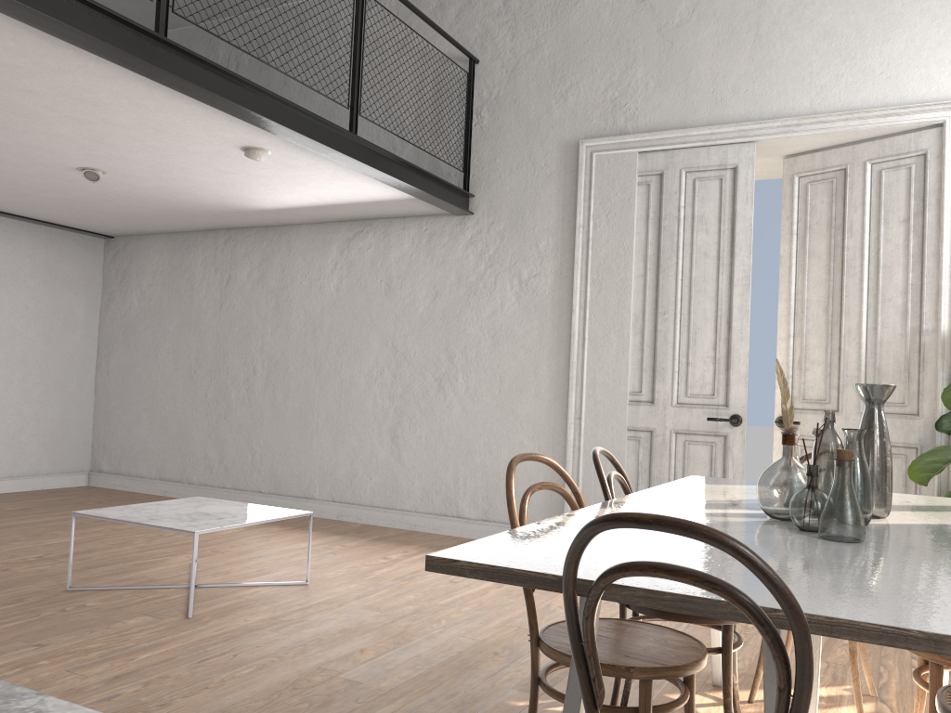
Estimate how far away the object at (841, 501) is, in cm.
193.7
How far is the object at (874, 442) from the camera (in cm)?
239.7
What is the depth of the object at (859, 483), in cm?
222.5
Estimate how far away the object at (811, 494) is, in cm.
206.2
